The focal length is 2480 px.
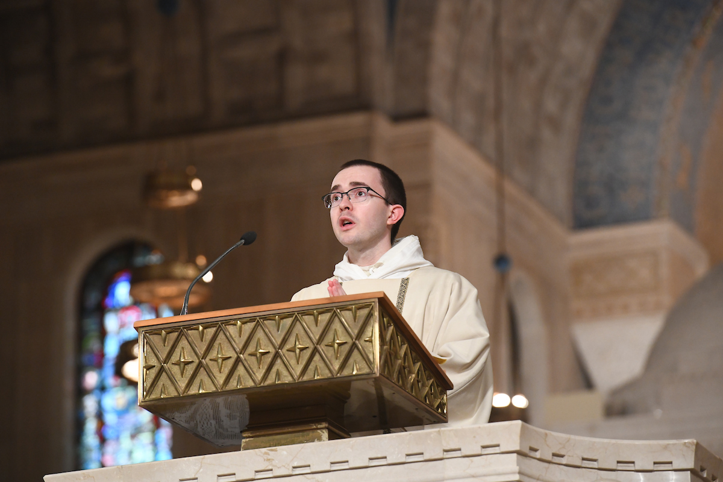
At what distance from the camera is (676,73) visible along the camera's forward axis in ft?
105

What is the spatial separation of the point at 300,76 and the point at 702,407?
22.6 ft

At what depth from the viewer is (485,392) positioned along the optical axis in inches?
241

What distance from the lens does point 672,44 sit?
105ft

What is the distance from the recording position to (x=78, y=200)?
26.6 m

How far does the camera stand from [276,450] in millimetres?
4883

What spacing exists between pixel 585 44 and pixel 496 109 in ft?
11.9

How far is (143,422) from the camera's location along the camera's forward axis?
2545cm

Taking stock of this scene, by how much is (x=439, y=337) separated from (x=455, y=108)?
66.8 ft

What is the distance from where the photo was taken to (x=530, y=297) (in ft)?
98.3

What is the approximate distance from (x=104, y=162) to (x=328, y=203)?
20.0 m

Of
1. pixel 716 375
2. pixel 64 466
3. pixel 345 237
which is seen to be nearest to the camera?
pixel 345 237

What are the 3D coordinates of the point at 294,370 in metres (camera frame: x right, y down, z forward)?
(-0.14, 0.26, 4.98)

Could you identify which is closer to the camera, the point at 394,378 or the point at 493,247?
the point at 394,378

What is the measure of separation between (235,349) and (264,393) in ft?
0.35

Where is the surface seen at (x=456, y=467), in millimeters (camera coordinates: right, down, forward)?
(182, 430, 4719)

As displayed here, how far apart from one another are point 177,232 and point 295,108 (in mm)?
1829

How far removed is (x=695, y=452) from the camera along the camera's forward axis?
5.01 metres

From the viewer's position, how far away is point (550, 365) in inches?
1192

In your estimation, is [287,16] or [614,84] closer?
[287,16]

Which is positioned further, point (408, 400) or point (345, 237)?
point (345, 237)

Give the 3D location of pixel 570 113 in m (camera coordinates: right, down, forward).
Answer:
(2.68, -1.63, 31.80)

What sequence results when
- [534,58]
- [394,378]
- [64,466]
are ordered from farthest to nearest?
[534,58]
[64,466]
[394,378]
